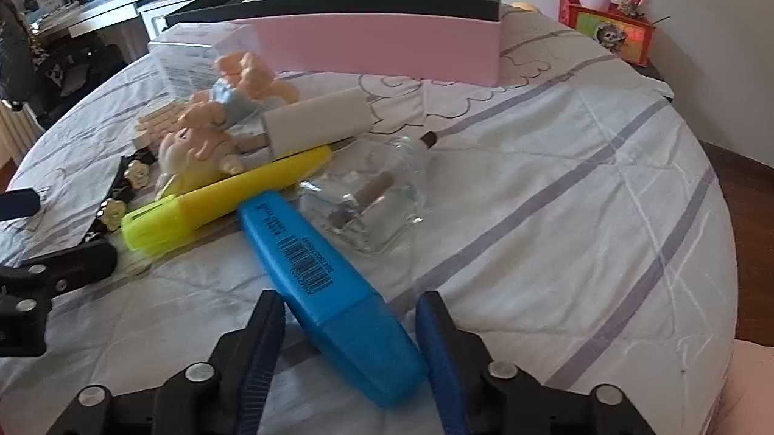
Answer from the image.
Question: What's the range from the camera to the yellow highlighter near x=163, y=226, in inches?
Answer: In camera coordinates, the yellow highlighter near x=163, y=226 has a depth of 5.9 in.

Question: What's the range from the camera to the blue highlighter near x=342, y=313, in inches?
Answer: In camera coordinates, the blue highlighter near x=342, y=313 has a depth of 4.2 in.

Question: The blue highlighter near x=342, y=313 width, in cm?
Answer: The true width of the blue highlighter near x=342, y=313 is 2.5 cm.

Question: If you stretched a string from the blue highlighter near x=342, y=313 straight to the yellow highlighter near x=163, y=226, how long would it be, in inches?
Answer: The direct distance between the blue highlighter near x=342, y=313 and the yellow highlighter near x=163, y=226 works out to 3.6 in.

